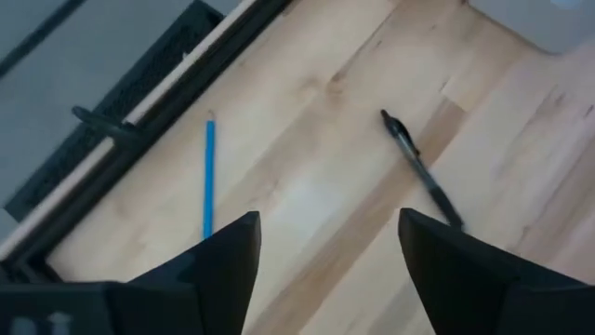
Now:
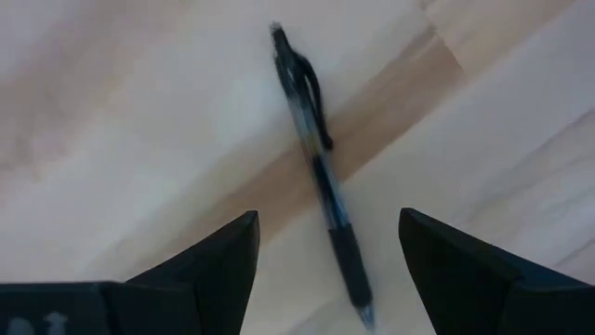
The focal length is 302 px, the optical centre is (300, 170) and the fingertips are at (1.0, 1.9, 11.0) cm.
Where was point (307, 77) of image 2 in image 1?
[400, 127]
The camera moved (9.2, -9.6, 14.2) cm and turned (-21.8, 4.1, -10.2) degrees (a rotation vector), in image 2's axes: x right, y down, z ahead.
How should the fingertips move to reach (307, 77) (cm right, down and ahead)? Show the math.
In image 1: (400, 127)
Lens distortion: small
Without the rotation = (400, 127) rotated by (21.8, -4.1, 10.2) degrees = (405, 20)
Shift in x = 405 − 307 = 98 px
Pixels from centre = 405 − 300 = 105 px
Depth = (focal length × move right − pixels from centre × move ahead) ÷ shift = (302 × 9.2 − 105 × 14.2) ÷ 98 = (2778.4 − 1491) ÷ 98 = 1287.4 ÷ 98 = 13.1 cm
Right of the camera = (x − centre x) × depth ÷ focal length = (307 − 300) × 13.1 ÷ 302 = 0.3 cm
Down from the camera = (y − centre y) × depth ÷ focal length = (77 − 170) × 13.1 ÷ 302 = -4.0 cm
From the fingertips = (right, down, depth) − fingertips = (0.3, -4.0, 13.1) − (1.0, 1.9, 11.0) = (-0.7, -5.9, 2.1) cm
Between the fingers? no
